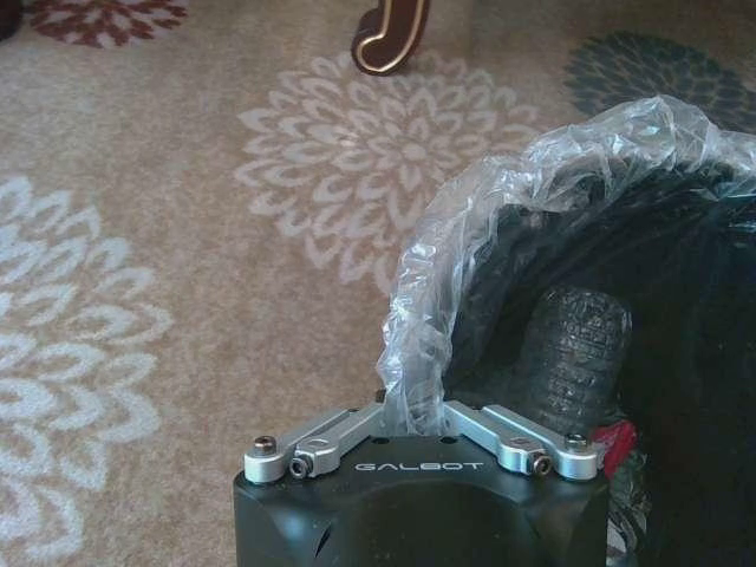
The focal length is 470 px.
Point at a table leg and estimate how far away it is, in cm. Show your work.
Pixel: (390, 28)
Endpoints: (360, 23), (417, 44)
Size in pixels = sqrt((417 - 360)**2 + (44 - 23)**2) = 61 px
Real size ~ 9.0 cm
Distance = focal length * real size / size in pixels = 470 * 9.0 / 61 = 69.3 cm
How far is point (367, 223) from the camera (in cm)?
56.1
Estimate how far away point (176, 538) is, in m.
0.379
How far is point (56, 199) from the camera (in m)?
0.513
